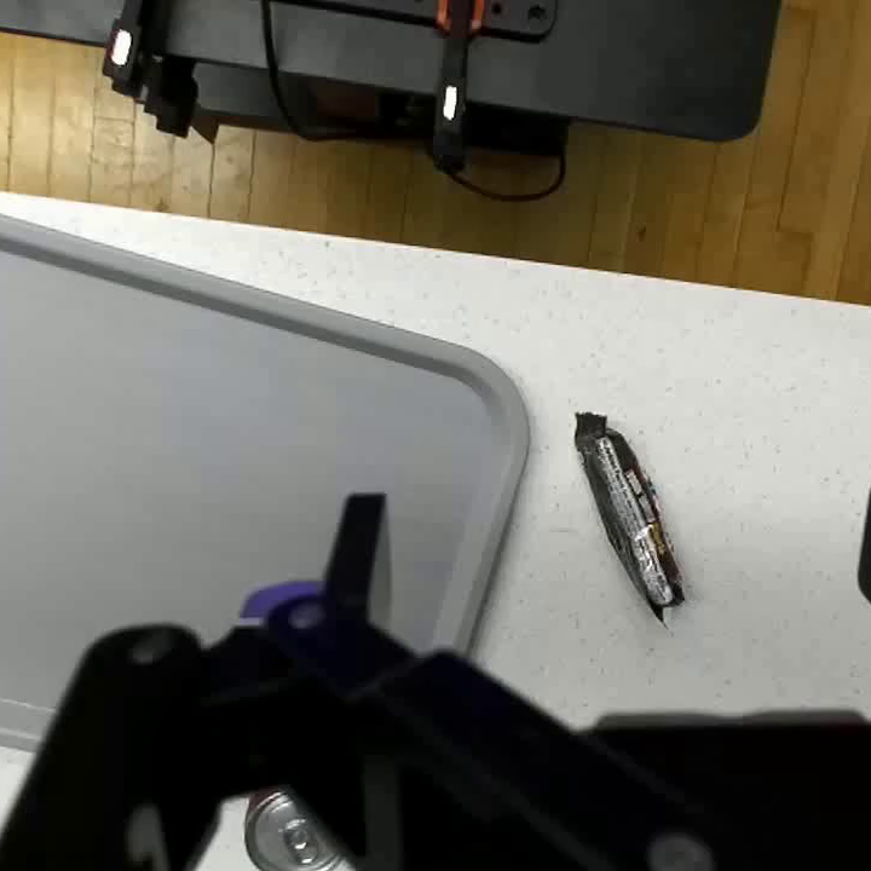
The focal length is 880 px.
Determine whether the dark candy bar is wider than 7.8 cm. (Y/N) N
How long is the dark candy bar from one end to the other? About 13 cm
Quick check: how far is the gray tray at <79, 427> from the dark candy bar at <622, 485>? About 32 cm
